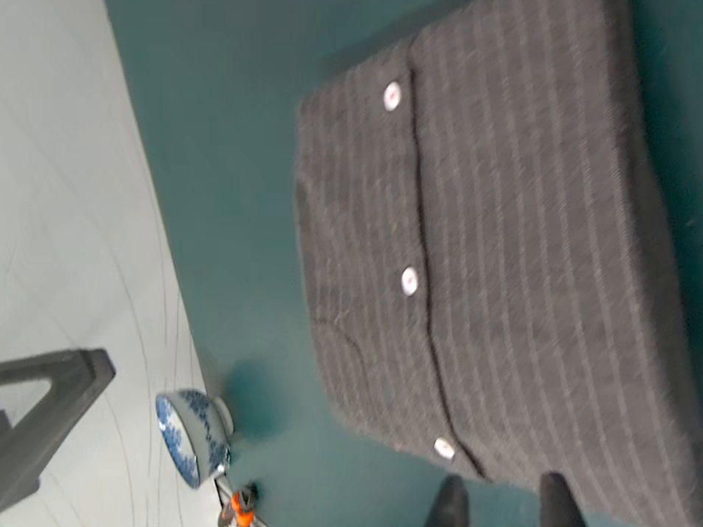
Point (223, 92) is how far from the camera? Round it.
18 inches
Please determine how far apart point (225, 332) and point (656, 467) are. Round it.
20 inches
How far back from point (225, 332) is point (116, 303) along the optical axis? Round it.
4 inches
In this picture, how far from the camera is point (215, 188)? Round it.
21 inches
